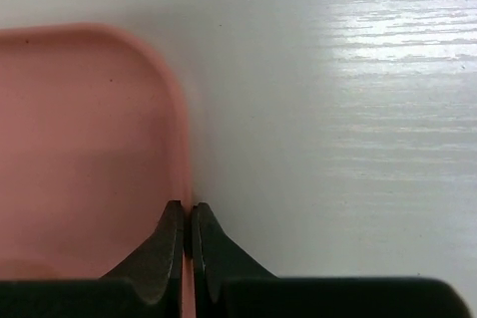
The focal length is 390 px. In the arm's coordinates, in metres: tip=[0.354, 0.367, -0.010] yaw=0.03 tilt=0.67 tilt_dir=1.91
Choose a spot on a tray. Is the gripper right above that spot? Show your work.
Tray: pixel (20, 139)
Going straight down, the gripper lands at: (190, 208)
Offset right in the picture: about -0.065 m
Offset up in the picture: about 0.026 m
Picture right, in the arm's axes = (cos(yaw), sin(yaw)) = (cos(0.03), sin(0.03)) = (1.000, 0.030)
Picture up, in the arm's axes = (-sin(yaw), cos(yaw)) = (-0.030, 1.000)
Move = offset right * picture right + offset up * picture up = -0.065 * (1.000, 0.030) + 0.026 * (-0.030, 1.000) = (-0.066, 0.024) m
Target = tip + move = (0.354, 0.367) + (-0.066, 0.024) = (0.288, 0.391) m
Distance to move = sqrt((-0.066)^2 + 0.024^2) = 0.070 m
Lined up (within 0.02 m)? 0.070 >= 0.02, so no
